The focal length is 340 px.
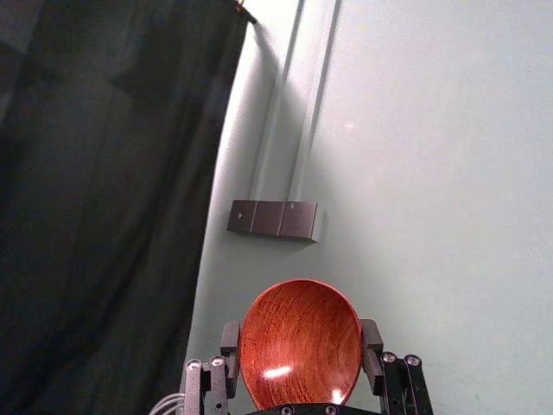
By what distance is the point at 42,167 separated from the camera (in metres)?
0.700

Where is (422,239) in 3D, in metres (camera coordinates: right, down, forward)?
(0.288, 0.062, 0.668)

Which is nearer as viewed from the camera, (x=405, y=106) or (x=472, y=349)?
(x=472, y=349)

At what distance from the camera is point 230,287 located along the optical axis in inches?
35.40

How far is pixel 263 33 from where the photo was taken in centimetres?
109.5

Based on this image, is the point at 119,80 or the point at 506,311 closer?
the point at 506,311

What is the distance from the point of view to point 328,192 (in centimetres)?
81.5

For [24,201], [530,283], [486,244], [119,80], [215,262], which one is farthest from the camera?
[215,262]

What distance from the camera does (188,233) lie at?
909mm

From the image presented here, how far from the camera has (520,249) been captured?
22.65 inches

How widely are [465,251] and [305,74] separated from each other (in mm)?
628

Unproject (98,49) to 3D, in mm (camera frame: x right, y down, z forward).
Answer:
(-408, -366, 779)

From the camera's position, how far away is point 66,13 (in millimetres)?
726

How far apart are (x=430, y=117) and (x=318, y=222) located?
0.333m

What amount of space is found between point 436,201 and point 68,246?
78.0 centimetres

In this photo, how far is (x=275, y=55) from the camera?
104.3 centimetres

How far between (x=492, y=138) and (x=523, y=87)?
0.111 metres

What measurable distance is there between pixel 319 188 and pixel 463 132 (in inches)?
12.94

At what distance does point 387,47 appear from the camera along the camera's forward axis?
83.7 centimetres

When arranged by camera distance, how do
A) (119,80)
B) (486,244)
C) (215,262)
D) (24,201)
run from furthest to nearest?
(215,262), (119,80), (24,201), (486,244)

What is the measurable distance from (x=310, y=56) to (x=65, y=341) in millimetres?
949

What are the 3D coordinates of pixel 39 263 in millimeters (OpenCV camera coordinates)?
(-489, 114, 697)
